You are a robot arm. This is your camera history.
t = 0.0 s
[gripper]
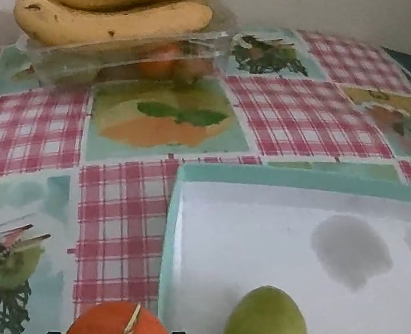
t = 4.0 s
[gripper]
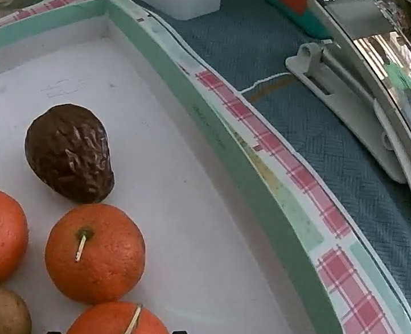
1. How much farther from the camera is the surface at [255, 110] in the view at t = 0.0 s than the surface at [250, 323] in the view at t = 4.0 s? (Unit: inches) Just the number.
6
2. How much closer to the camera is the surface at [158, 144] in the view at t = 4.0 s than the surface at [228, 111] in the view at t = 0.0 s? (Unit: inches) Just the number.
5
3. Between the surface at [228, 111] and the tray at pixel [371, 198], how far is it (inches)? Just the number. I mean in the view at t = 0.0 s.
5
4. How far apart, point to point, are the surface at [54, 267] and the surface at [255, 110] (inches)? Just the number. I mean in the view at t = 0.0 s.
8
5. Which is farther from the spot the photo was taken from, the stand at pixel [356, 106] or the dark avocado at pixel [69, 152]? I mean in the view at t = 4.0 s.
stand
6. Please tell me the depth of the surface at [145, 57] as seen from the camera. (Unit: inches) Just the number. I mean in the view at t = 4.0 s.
7
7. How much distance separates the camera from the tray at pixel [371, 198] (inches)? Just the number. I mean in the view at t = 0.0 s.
9
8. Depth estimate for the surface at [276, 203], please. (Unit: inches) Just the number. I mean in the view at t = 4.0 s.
5
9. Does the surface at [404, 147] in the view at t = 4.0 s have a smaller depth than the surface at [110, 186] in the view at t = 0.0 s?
Yes
